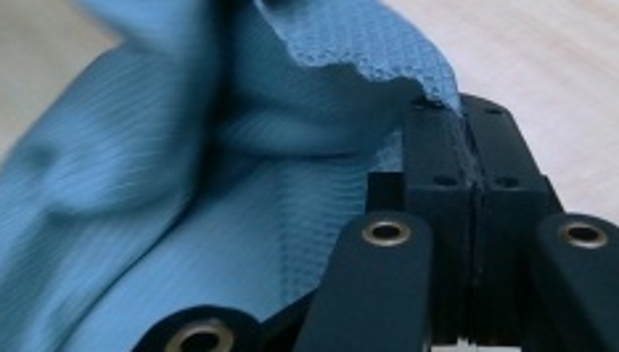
| nearer of the cloth @ (228, 125) and the point at (9, 109) | The cloth @ (228, 125) |
| line length the cloth @ (228, 125) to the point at (85, 329) | 0.063 metres |
| the point at (228, 205) distance from the point at (490, 183) | 0.104 metres |
